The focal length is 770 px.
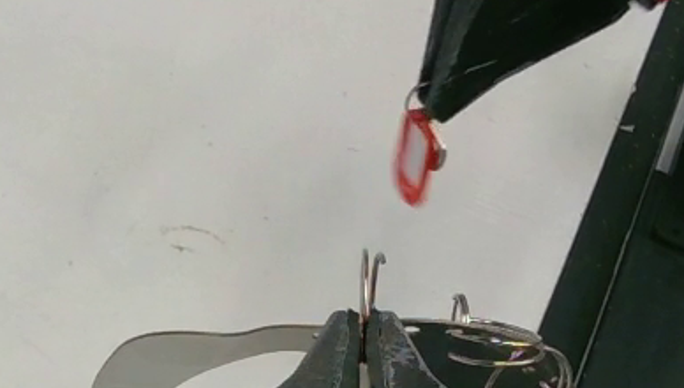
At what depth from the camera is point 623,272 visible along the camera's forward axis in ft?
1.68

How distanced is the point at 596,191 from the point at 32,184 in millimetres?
397

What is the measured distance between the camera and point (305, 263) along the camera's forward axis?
1.665ft

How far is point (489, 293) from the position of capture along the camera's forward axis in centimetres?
50.1

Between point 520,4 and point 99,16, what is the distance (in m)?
0.44

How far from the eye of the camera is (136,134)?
0.56 metres

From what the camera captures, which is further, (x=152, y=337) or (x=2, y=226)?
(x=2, y=226)

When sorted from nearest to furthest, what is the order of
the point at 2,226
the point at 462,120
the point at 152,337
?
the point at 152,337 < the point at 2,226 < the point at 462,120

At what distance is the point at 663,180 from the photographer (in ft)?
1.81

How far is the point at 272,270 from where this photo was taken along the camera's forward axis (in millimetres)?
503

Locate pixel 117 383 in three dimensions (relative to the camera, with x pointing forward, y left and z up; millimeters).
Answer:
(459, 134, -114)

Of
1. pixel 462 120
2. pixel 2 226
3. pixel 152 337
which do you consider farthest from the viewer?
pixel 462 120

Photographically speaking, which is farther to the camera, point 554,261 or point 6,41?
point 6,41

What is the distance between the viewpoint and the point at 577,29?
0.28m

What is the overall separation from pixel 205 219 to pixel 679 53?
410 millimetres

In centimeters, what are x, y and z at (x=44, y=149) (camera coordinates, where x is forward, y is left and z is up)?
(54.9, 20.8, 3.1)

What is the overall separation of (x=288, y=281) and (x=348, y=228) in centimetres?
5.7

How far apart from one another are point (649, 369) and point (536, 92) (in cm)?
23.0

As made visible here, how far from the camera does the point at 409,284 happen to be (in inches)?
19.76

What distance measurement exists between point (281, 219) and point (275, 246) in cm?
2.1

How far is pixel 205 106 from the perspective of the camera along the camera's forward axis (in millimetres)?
574

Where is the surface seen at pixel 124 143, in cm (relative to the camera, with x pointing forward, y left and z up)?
(55.4, 15.4, 3.5)
